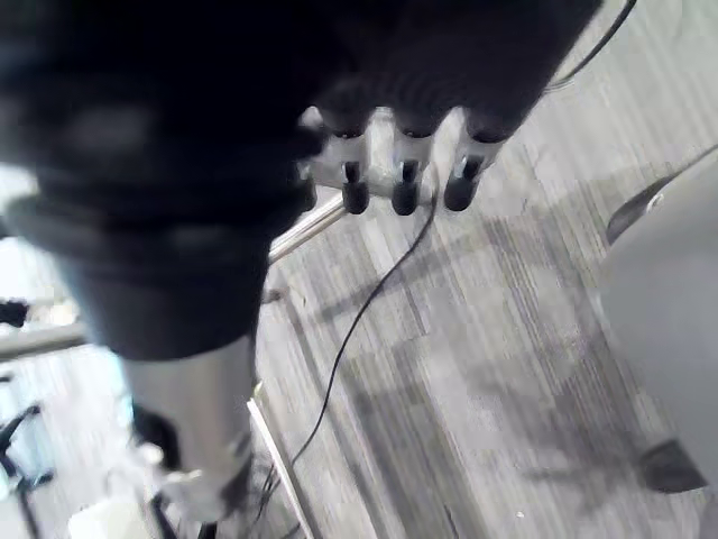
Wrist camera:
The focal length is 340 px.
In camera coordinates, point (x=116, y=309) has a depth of 7 centimetres.
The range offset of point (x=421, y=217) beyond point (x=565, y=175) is 10 centimetres.
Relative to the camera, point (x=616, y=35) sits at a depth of 44 centimetres.
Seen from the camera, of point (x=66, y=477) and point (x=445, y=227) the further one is point (x=66, y=477).
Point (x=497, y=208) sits 53 centimetres from the camera.
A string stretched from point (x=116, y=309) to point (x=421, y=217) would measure 55 centimetres.
